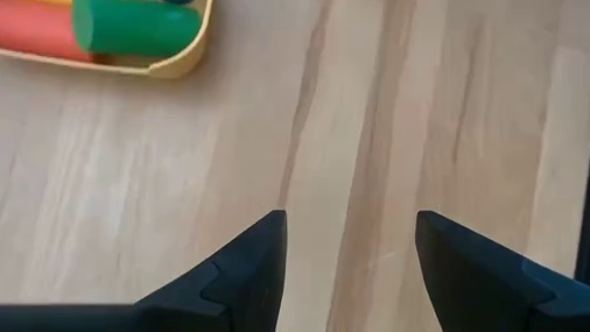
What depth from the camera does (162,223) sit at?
23.8 centimetres

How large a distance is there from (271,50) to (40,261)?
0.190 metres

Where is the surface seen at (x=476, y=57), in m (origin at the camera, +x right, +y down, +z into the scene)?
(0.133, -0.080, 0.270)

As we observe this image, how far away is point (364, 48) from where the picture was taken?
259 millimetres

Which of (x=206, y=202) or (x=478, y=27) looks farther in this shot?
(x=478, y=27)

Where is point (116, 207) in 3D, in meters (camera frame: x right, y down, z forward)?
(-0.109, 0.026, 0.235)

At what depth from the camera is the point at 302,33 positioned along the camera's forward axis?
0.834 ft

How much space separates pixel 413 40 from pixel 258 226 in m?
0.220

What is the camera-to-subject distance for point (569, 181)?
0.904 ft

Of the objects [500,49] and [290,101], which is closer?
[290,101]

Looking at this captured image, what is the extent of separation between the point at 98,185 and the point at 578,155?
1.119 feet

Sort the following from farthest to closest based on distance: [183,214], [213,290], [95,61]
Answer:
1. [183,214]
2. [95,61]
3. [213,290]

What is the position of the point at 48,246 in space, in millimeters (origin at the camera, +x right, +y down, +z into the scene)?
(-146, 48, 230)

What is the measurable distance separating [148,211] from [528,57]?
29.1cm

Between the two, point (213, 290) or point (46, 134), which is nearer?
point (213, 290)

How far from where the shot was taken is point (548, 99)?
0.906 ft

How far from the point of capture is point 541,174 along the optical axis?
273mm

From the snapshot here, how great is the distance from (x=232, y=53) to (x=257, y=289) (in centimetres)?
20.2

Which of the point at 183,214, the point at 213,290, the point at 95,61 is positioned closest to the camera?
the point at 213,290

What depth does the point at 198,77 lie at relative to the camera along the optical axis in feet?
0.803

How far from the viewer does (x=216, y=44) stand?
0.810ft

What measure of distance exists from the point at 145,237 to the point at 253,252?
0.181 m

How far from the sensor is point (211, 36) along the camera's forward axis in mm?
247
